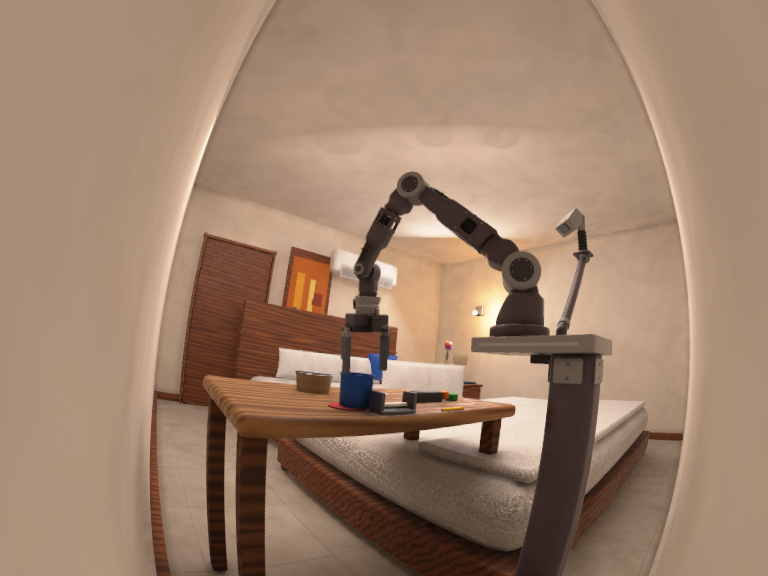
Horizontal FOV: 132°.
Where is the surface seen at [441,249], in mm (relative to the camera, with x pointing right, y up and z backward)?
(1002, 671, -5721)

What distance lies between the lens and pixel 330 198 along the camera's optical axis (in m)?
4.186

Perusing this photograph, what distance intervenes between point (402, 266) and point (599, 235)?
134.90 inches

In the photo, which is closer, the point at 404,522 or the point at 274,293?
the point at 404,522

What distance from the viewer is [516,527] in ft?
2.642

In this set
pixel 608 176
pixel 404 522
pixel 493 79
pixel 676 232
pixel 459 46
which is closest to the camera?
pixel 404 522

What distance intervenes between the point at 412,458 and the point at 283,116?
2784 mm

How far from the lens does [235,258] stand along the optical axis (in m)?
4.046

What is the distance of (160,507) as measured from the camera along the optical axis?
1021mm

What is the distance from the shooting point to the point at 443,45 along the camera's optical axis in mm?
1736

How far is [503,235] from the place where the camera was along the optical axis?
4.765 meters

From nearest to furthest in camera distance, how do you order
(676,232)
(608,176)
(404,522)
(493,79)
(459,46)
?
(404,522)
(459,46)
(493,79)
(608,176)
(676,232)

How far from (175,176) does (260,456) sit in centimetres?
56.7

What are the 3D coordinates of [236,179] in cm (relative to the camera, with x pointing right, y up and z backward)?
(-185.9, 136.8, -376.6)

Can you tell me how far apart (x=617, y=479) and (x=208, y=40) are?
2487 millimetres

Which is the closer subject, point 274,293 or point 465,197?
point 465,197

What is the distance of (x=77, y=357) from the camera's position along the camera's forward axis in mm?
84

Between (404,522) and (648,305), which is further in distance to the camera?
(648,305)

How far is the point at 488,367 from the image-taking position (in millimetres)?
5309

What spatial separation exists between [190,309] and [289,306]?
4.523ft

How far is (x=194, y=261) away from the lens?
12.603ft

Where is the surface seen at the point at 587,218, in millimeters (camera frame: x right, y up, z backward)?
(2681, 916, -3760)

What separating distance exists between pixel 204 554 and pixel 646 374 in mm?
4713
